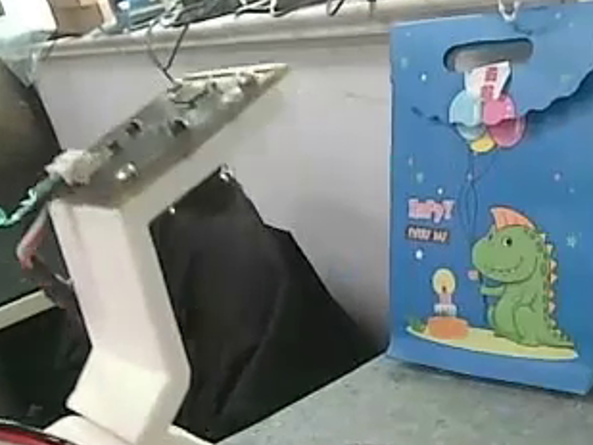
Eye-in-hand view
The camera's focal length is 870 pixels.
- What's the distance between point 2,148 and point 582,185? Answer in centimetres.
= 182.7
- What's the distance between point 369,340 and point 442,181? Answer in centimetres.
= 31.2
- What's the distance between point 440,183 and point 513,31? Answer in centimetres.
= 12.2
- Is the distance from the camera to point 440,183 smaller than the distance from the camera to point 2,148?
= Yes.
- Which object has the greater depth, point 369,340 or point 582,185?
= point 369,340
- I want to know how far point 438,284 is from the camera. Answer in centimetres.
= 66.4
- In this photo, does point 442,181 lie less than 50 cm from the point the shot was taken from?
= No.
